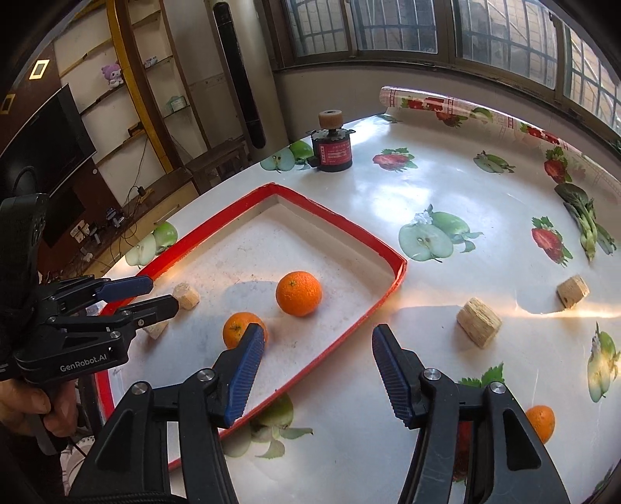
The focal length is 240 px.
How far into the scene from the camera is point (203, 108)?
1.524 m

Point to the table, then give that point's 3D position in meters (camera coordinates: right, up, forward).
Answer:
(465, 186), at (0.214, 0.116, 0.281)

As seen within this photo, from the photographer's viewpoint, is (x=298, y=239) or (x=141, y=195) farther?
(x=141, y=195)

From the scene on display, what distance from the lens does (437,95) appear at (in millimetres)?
339

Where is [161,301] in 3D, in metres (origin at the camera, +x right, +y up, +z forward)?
(-0.116, -0.026, 0.151)

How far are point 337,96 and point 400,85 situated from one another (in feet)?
1.683

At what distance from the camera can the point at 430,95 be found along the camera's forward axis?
0.345 m

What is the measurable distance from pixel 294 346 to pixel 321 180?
244mm

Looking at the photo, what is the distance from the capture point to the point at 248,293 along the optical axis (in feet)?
0.724

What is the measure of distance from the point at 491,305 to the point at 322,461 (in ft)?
0.617

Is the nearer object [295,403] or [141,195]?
[295,403]

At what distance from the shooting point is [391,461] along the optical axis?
116mm

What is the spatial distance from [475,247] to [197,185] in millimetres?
1687

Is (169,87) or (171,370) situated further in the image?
(169,87)

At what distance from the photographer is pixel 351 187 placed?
30.9 centimetres

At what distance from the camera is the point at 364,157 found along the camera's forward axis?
362 millimetres

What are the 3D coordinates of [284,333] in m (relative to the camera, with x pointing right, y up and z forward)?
(-0.026, -0.055, 0.190)

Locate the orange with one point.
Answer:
(541,423)

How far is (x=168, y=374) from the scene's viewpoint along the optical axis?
0.175 metres
